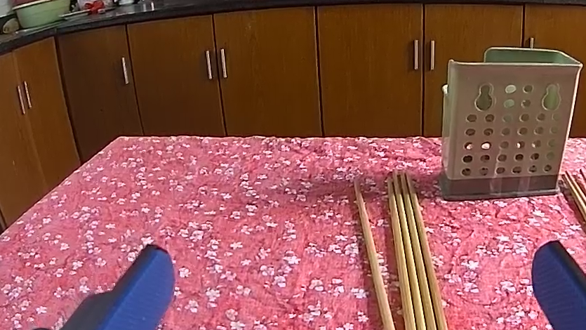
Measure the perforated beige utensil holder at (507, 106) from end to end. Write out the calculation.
Actual span ≈ 15.8 cm
Edges: (508, 197), (513, 48)
Span in pixels = sqrt((513 - 508)^2 + (197 - 48)^2) = 149 px
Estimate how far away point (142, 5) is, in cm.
177.9
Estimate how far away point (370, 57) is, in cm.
154.7
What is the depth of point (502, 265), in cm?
32.7
